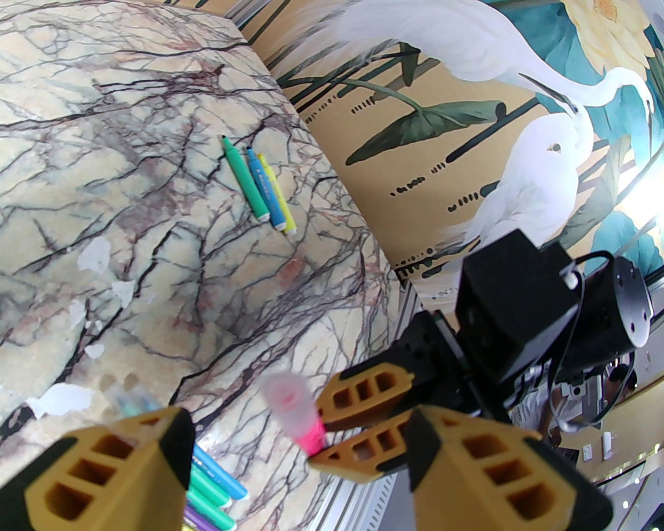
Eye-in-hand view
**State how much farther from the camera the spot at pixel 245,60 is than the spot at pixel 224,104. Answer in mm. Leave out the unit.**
111

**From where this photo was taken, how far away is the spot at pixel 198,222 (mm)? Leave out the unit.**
335

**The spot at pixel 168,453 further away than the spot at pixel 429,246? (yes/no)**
no

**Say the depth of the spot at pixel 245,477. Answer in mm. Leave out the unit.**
250

